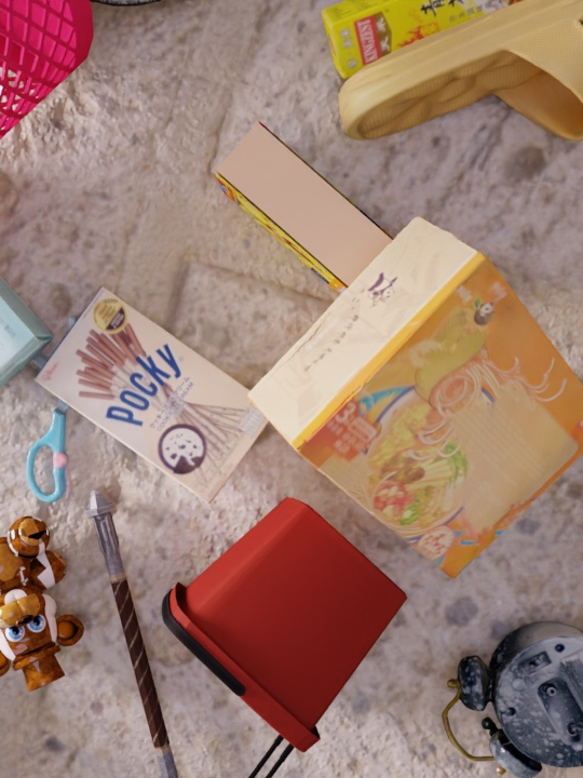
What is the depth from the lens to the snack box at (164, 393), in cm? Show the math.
Opposite edges: (68, 331), (243, 457)
Physical size across the view: about 15.0 cm
Size in the image = sqrt((243 - 68)^2 + (457 - 331)^2) = 216 px
Focal length: about 990 px
Distance from the camera = focal length * physical size / size in the image = 990 * 15.0 / 216 = 68.8 cm
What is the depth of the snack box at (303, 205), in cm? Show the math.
Opposite edges: (232, 149), (366, 267)
Physical size across the view: about 11.6 cm
Size in the image = sqrt((366 - 232)^2 + (267 - 149)^2) = 179 px
Distance from the camera = focal length * physical size / size in the image = 990 * 11.6 / 179 = 64.2 cm
